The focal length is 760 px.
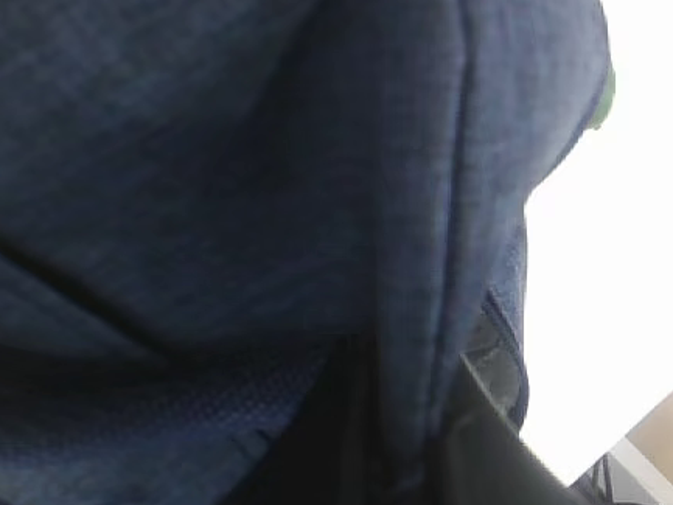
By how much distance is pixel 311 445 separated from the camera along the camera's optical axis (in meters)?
0.088

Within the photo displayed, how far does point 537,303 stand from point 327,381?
258 mm

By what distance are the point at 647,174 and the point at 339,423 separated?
30.9cm

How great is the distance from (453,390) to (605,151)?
0.920 feet

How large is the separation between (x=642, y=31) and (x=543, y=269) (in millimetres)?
120

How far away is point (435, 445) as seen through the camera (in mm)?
87

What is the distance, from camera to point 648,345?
0.371 meters

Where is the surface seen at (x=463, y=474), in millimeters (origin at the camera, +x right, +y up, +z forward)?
(13, -23, 81)

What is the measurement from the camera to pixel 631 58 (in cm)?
34.4

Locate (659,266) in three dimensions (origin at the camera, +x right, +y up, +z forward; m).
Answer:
(0.157, -0.007, 0.367)

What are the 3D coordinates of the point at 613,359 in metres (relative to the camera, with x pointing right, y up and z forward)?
(0.132, -0.051, 0.365)

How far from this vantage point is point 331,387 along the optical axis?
101 millimetres

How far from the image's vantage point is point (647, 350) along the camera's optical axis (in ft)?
1.218

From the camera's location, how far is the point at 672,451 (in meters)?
1.331

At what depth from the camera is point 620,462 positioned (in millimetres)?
753

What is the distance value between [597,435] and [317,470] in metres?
0.319

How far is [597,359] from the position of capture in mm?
361
